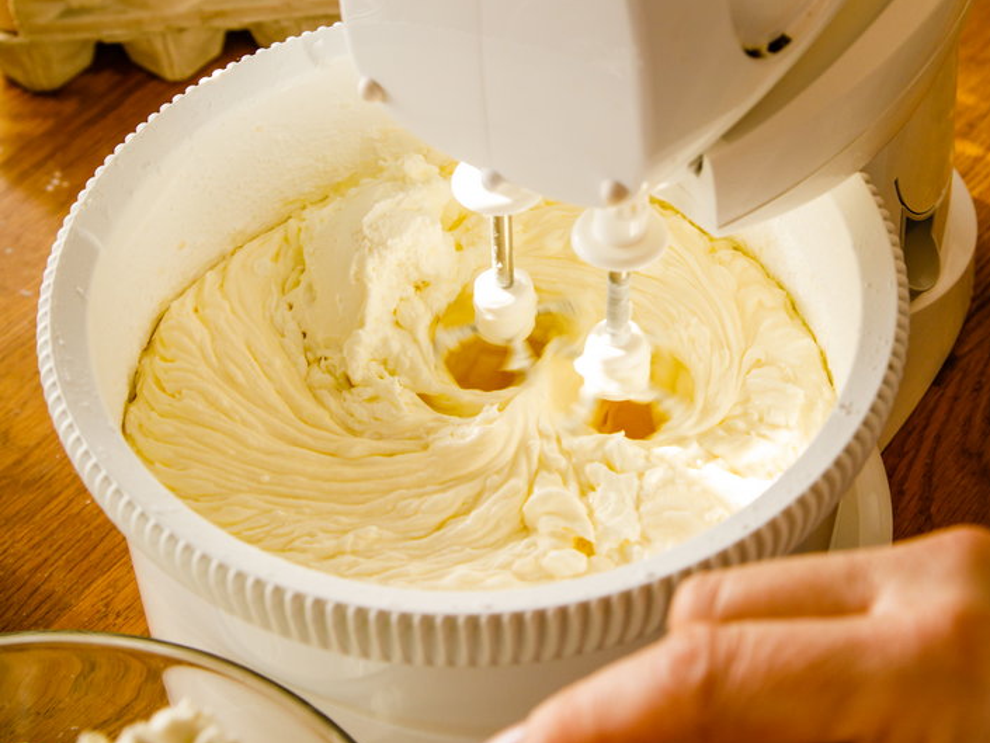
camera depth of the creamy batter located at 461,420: 82.4cm.
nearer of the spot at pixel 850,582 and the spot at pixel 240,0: The spot at pixel 850,582.
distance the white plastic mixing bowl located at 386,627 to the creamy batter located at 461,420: 13.5cm.
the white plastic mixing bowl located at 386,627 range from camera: 69.8cm.
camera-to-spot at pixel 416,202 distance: 87.4cm.
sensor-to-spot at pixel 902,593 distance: 63.5cm.
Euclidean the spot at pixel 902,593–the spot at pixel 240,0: 45.2cm.
